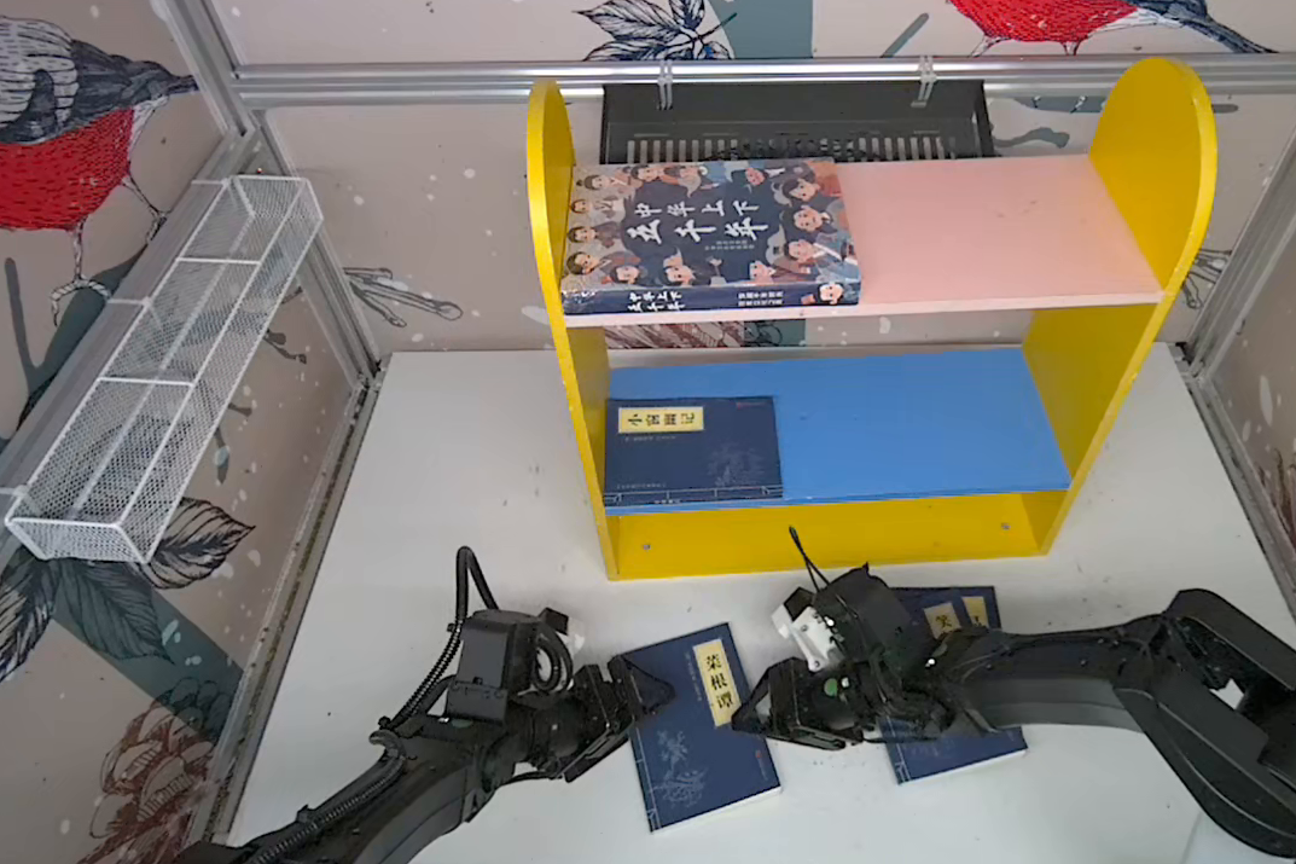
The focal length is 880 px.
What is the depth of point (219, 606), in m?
0.95
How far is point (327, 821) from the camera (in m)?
0.49
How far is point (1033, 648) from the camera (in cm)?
61.8
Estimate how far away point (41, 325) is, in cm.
71.9
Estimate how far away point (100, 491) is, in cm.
70.5
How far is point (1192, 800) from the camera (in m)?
0.50
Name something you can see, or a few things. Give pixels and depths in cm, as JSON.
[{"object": "illustrated colourful cover book", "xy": [646, 237], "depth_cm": 71.6}, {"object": "yellow shelf with coloured boards", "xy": [942, 425], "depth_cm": 96.4}, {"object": "white wire mesh basket", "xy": [164, 357], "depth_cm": 80.3}, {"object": "black slotted vent panel", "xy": [640, 123], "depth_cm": 93.1}]
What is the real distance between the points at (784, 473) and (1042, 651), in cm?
36.6
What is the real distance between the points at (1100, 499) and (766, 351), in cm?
48.5
